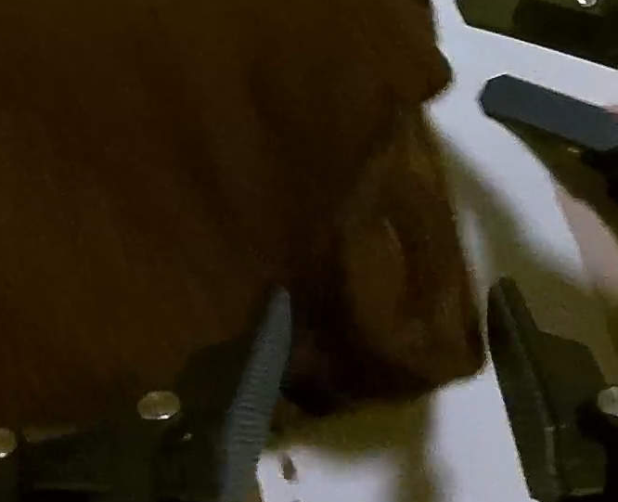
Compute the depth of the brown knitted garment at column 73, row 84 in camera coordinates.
112 millimetres
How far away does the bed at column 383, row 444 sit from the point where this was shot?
bed not found
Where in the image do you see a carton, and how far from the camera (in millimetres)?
not in this picture
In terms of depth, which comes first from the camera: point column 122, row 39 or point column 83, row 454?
point column 83, row 454
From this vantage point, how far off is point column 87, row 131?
112 millimetres
